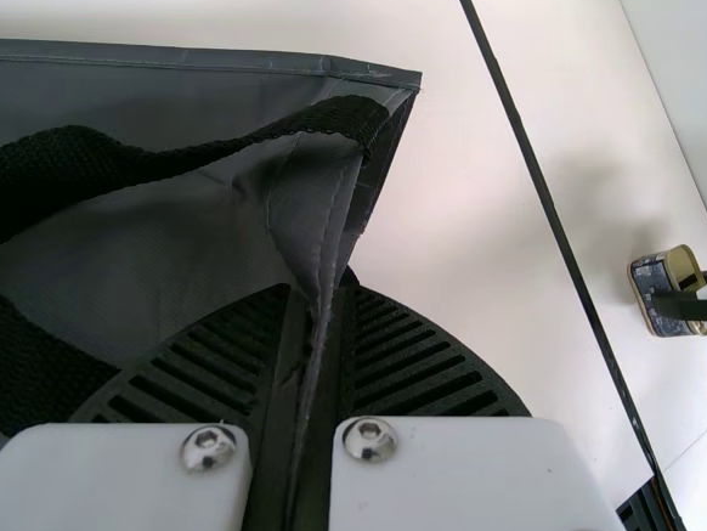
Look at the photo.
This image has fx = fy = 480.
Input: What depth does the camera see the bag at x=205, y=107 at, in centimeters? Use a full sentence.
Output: Along the camera's viewing axis, the bag at x=205, y=107 is 31.8 centimetres out.
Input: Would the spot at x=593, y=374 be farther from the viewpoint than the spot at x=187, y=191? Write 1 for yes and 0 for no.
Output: 1
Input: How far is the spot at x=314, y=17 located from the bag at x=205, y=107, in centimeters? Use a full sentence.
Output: As the crow flies, the spot at x=314, y=17 to the bag at x=205, y=107 is 16.3 centimetres.
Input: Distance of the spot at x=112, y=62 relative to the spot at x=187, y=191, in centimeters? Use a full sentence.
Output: The distance of the spot at x=187, y=191 from the spot at x=112, y=62 is about 10.0 centimetres.
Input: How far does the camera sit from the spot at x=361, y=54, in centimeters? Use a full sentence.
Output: The spot at x=361, y=54 appears at a camera distance of 43.2 centimetres.
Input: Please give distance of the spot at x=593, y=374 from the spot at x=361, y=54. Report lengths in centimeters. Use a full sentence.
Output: The real-world distance between the spot at x=593, y=374 and the spot at x=361, y=54 is approximately 39.4 centimetres.
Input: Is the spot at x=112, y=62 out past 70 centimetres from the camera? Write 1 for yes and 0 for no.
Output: 0
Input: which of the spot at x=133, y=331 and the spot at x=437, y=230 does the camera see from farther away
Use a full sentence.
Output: From the camera's viewpoint, the farther of the spot at x=133, y=331 and the spot at x=437, y=230 is the spot at x=437, y=230.
